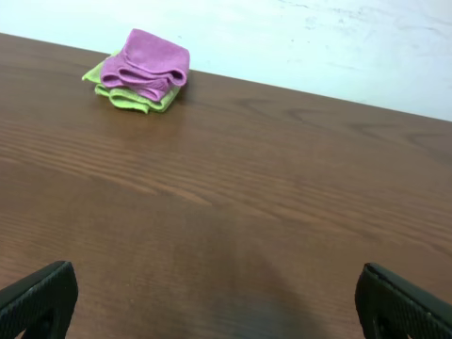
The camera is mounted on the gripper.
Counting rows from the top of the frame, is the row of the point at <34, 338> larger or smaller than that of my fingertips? Larger.
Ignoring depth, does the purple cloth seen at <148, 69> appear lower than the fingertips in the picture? No.
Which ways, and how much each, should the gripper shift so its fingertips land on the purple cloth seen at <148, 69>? Left 93 mm, up 11 mm, forward 374 mm.
